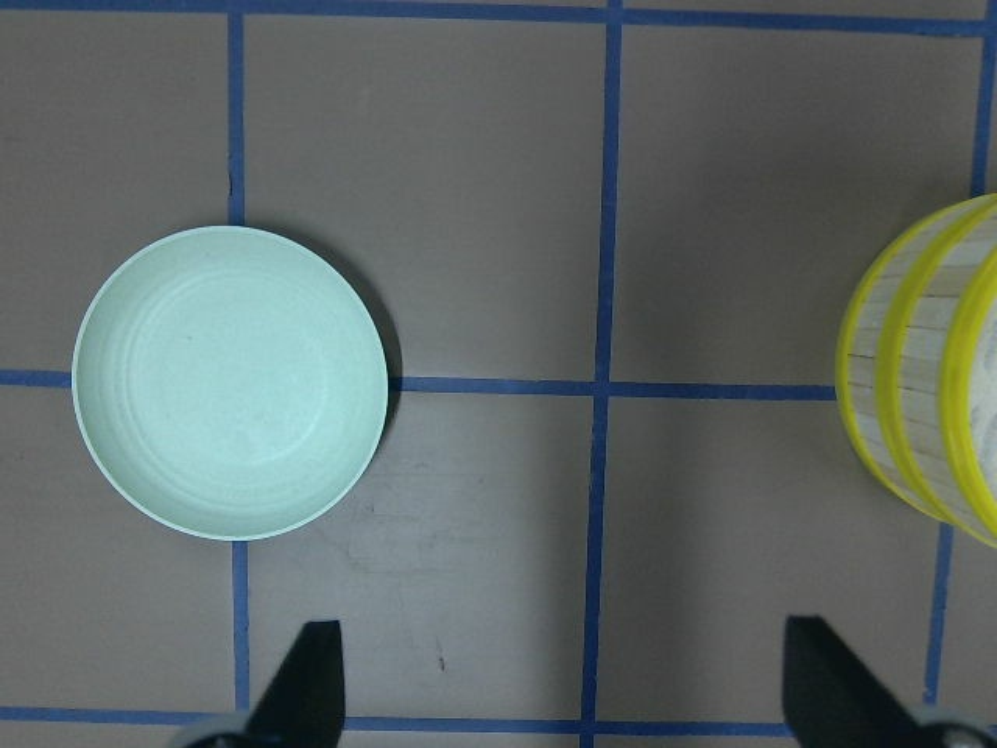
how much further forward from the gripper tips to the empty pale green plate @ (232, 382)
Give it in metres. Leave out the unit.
0.326
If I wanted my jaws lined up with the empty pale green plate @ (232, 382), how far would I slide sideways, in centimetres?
19.3 to the left
